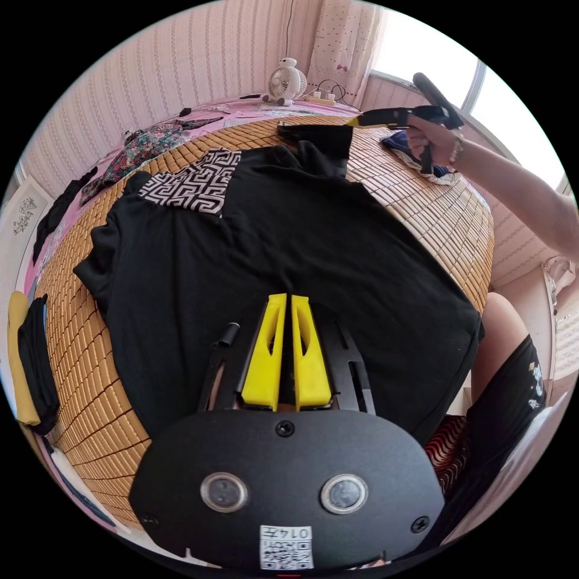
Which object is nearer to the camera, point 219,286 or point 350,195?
point 219,286

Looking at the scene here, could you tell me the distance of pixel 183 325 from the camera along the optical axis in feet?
0.565

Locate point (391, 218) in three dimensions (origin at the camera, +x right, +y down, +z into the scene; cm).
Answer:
(17.1, -13.2, 24.5)

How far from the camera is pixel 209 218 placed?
9.08 inches

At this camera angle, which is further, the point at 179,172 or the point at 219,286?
the point at 179,172

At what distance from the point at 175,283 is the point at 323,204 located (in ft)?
0.834

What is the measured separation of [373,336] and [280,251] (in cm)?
15.6

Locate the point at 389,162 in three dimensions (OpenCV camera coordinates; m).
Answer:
(0.303, -0.412, 0.377)

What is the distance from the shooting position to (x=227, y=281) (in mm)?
198

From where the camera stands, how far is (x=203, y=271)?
0.656 ft

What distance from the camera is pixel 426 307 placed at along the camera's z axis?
0.200 m

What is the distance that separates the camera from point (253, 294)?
194mm

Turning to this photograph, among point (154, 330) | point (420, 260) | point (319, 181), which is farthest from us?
point (319, 181)

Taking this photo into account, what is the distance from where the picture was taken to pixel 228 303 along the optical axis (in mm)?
189

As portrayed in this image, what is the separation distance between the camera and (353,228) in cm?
24.0

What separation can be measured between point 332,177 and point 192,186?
10.74 inches

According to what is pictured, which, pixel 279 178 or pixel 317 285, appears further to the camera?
pixel 279 178

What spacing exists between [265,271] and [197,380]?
148mm

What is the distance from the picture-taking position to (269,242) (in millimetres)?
222

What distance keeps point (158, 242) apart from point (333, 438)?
0.307 m

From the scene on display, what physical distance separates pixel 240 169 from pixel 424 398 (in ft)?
1.638

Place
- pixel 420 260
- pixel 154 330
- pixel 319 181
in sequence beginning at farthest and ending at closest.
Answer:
1. pixel 319 181
2. pixel 420 260
3. pixel 154 330

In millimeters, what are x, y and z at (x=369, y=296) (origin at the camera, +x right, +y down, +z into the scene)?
(98, 1, 202)
